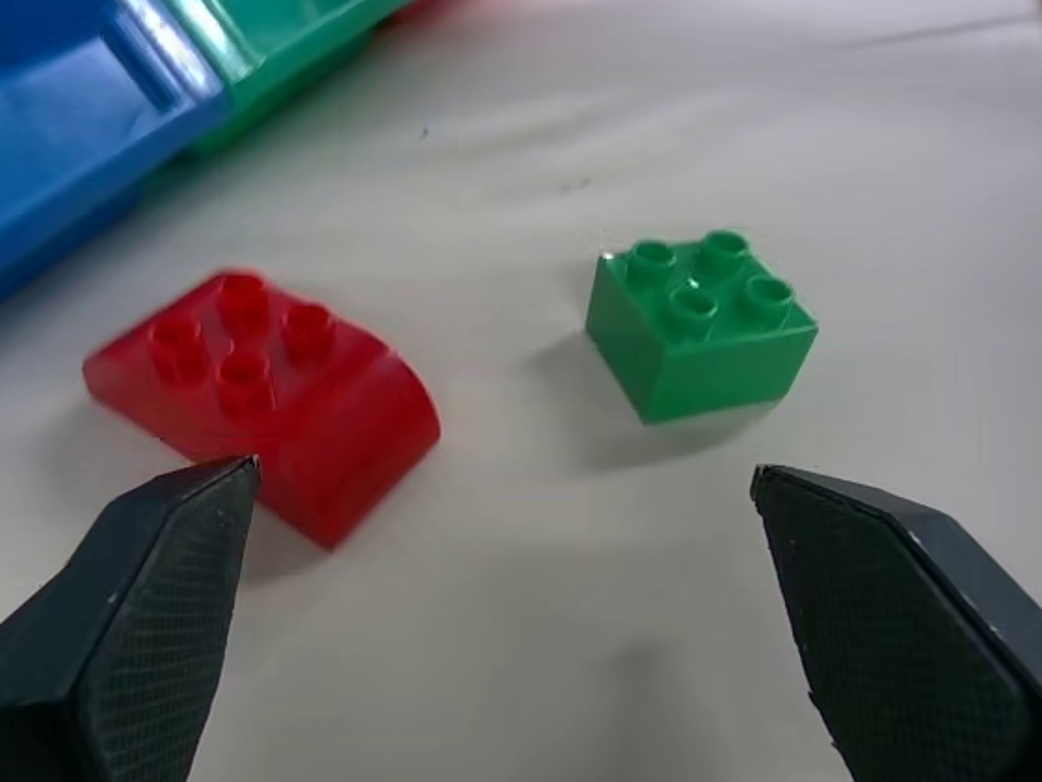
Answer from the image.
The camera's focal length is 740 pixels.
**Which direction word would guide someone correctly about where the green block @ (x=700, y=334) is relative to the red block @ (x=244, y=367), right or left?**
right

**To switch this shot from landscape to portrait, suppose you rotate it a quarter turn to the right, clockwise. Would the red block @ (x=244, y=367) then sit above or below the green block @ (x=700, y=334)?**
above

